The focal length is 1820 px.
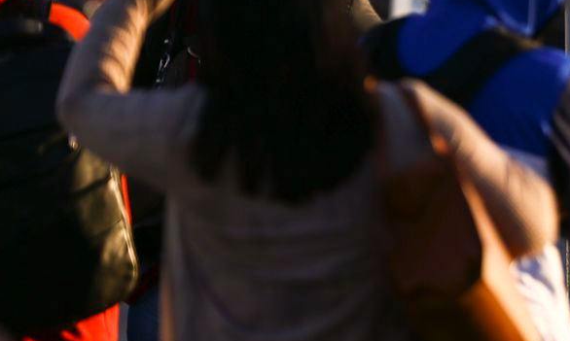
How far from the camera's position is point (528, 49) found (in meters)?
3.02

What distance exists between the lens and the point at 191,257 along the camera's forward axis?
9.39ft

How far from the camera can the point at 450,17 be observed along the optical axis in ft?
10.2

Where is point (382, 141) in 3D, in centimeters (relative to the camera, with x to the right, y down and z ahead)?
(14, -4, 266)

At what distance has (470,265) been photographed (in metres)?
2.65

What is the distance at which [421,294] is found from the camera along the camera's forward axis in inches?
104

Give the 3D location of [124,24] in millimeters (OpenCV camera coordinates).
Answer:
(-273, -248, 3094)

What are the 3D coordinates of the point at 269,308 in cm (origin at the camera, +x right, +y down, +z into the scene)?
(-2, 21, 274)

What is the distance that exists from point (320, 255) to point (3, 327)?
82 centimetres

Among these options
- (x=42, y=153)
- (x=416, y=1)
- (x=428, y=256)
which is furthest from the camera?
(x=416, y=1)

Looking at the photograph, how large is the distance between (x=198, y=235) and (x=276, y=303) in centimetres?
17

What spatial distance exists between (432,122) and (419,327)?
1.00ft

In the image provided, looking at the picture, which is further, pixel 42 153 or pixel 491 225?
pixel 42 153

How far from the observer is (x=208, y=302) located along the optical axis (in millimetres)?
2820

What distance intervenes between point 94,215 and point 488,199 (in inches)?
32.6

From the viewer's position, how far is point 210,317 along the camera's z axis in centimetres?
281

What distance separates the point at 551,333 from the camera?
308cm

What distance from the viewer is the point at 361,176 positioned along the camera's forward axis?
2.69 meters

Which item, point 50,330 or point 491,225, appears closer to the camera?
point 491,225

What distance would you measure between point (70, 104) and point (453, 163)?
2.20 ft

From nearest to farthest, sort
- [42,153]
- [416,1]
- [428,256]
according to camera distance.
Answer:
[428,256] → [42,153] → [416,1]

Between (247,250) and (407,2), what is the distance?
46.4 feet

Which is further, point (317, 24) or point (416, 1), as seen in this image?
point (416, 1)
